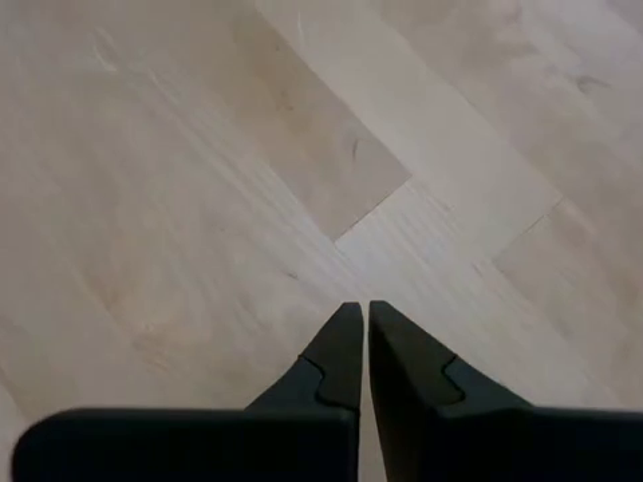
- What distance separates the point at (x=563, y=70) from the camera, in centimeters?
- 21.4 centimeters
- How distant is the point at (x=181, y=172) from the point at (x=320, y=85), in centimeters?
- 7.9 centimeters
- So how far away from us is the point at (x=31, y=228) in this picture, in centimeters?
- 19.4 centimeters
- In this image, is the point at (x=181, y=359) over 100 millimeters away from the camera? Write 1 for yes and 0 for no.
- 1
